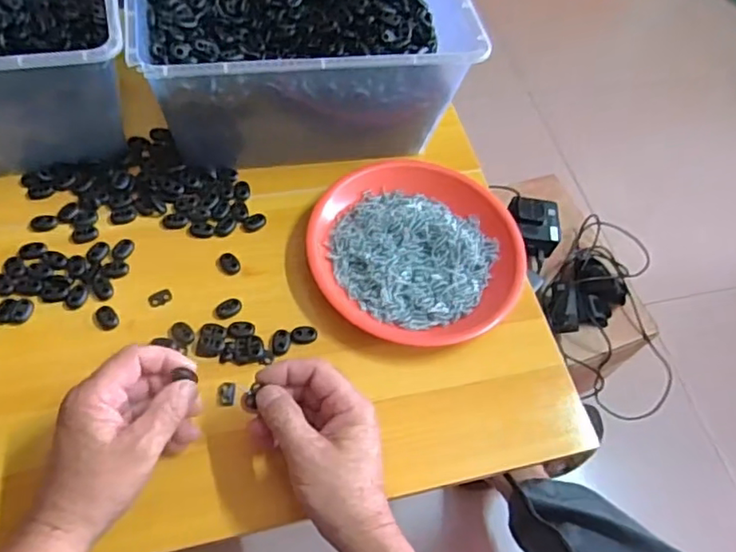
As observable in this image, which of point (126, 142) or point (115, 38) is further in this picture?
point (126, 142)

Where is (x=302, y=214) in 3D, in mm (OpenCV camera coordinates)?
(-63, -59, 574)

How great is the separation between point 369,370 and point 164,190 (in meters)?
0.256

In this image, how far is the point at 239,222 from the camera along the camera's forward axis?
1.845 feet

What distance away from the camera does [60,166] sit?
0.566 metres

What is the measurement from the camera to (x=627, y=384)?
936 mm

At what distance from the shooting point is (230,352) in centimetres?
49.3

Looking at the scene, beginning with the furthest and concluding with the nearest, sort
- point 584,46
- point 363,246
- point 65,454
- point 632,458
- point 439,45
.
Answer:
point 584,46 → point 632,458 → point 439,45 → point 363,246 → point 65,454

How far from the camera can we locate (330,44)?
583 millimetres

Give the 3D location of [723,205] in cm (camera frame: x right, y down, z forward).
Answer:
(85.7, -17.0, 145.5)

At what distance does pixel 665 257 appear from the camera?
1.506m

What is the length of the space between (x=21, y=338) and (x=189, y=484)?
183mm

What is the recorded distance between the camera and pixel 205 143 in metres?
0.582

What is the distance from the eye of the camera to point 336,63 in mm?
495

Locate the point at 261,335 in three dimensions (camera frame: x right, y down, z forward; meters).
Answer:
(-0.089, 0.050, 0.504)

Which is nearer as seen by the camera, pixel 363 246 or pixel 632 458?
pixel 363 246

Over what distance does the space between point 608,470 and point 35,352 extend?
105.9cm

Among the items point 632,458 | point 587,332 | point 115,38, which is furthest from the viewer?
point 632,458

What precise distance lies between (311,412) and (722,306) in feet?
4.229

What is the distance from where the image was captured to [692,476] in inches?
42.42

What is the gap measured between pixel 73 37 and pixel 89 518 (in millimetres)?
478

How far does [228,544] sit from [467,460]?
0.525m

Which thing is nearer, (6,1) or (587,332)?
(6,1)
